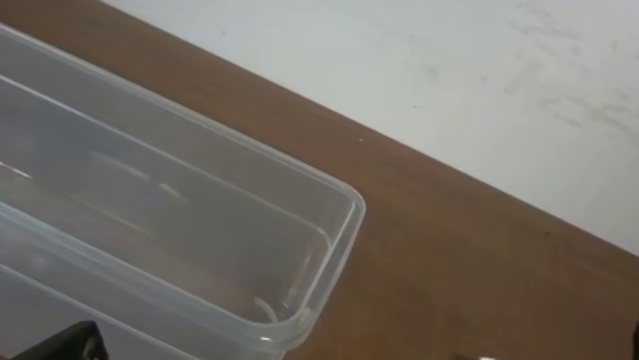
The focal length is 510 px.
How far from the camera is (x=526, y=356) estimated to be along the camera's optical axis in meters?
0.381

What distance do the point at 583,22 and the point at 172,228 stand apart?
466 mm

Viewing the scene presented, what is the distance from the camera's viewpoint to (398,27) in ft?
1.907

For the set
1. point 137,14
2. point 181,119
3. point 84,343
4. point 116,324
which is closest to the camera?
point 84,343

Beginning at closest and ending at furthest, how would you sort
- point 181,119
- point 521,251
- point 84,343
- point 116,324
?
point 84,343 < point 116,324 < point 181,119 < point 521,251

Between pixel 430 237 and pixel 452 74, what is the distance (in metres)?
0.216

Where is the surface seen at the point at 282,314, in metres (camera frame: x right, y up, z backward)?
(-0.023, -0.087, -0.334)

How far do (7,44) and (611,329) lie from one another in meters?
0.530

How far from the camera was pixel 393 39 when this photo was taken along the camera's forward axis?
589 mm

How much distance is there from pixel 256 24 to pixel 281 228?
398 millimetres

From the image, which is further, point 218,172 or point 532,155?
point 532,155

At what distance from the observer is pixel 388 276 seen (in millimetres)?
407

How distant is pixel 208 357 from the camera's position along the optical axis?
20.7cm

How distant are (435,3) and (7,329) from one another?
49.7cm

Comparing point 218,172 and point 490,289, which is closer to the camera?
point 218,172

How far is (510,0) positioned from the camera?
53.3 centimetres

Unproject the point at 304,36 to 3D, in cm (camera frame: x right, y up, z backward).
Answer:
(-1.7, 17.8, -62.3)

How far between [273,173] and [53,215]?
0.509 ft

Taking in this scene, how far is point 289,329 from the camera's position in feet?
0.635

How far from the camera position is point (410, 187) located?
1.791 ft

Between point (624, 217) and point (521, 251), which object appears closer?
point (521, 251)

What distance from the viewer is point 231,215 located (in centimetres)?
32.5

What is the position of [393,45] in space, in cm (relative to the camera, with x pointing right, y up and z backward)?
(8.9, 15.9, -59.3)
